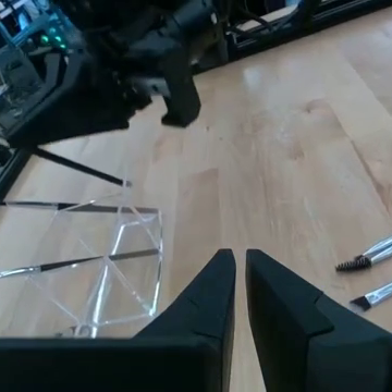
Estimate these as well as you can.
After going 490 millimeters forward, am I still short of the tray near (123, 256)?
No
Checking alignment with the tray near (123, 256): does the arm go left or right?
For the tray near (123, 256), it's left.
